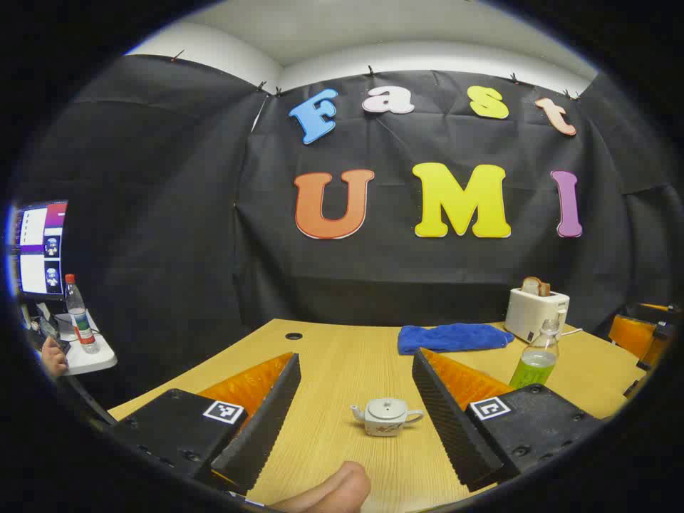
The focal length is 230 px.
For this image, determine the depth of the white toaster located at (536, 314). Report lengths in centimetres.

42.3cm.

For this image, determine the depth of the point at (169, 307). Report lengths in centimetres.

62.3cm.

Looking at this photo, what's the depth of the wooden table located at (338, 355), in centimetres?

49.2cm.

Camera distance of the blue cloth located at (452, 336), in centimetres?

50.3cm.

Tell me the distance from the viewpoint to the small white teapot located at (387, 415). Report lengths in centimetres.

20.6cm.

